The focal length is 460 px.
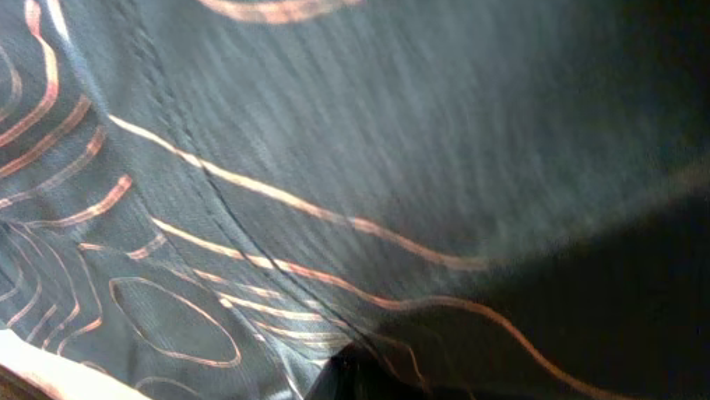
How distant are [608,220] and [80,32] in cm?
8.5

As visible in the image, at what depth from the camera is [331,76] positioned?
2.34 inches

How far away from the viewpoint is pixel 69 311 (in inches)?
7.35

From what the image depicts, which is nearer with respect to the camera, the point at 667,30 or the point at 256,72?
the point at 667,30

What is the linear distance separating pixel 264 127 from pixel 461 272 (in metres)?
0.04

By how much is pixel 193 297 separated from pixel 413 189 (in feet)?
0.28

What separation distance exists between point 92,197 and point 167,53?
49 mm

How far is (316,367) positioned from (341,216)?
47 millimetres

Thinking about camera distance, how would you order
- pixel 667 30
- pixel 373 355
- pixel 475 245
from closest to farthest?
1. pixel 667 30
2. pixel 475 245
3. pixel 373 355

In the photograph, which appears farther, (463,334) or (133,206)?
(133,206)

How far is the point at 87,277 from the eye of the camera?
15.8 cm

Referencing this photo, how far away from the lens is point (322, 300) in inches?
3.28

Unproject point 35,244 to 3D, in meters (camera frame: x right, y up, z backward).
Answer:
(-0.120, -0.017, -0.167)

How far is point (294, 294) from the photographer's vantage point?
0.09m

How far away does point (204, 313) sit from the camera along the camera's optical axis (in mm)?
126

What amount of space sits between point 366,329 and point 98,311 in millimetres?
133

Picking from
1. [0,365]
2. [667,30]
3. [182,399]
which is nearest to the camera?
[667,30]

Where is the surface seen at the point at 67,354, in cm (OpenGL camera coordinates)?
(-13.7, -7.4, -21.1)

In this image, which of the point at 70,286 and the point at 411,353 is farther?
the point at 70,286

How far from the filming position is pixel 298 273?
8.2 centimetres

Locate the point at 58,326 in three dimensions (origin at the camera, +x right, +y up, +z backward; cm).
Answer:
(-13.5, -5.8, -20.1)

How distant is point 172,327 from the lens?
0.14 meters

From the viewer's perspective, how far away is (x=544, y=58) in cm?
4.7
